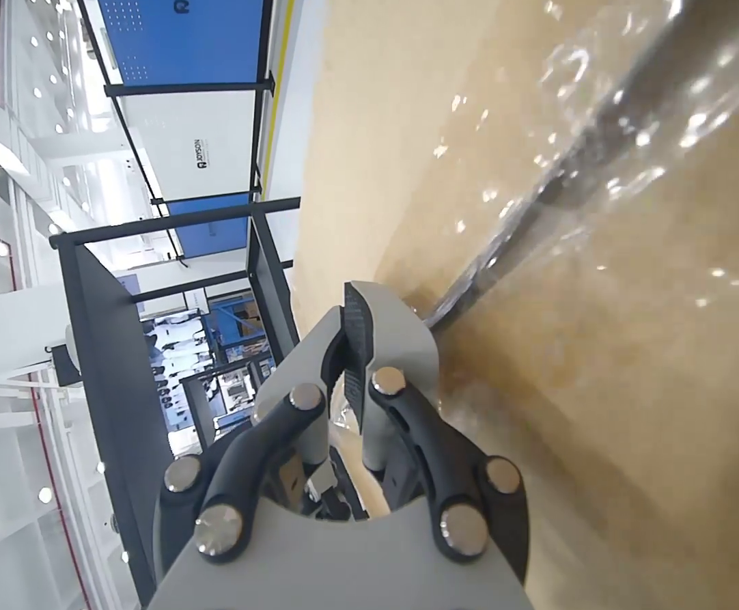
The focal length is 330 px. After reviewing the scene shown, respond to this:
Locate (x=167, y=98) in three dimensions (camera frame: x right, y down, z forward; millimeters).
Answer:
(-1361, -1362, 2063)

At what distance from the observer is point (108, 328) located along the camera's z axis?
60.1cm

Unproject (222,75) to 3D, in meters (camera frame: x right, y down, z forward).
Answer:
(-1.015, -1.545, 2.119)

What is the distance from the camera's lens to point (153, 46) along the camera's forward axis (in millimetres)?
1768

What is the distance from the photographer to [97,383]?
19.71 inches

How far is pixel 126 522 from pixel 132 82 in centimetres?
250.7

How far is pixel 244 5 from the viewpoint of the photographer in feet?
5.811

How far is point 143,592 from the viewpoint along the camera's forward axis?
0.453 meters

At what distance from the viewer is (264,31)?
1964 mm

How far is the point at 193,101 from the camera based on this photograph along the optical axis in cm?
217.1

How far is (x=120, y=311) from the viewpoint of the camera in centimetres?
69.1

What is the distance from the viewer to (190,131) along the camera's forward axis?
2.362 meters

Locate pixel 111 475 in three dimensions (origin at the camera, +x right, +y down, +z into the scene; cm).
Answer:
(-39.0, 26.0, 47.9)
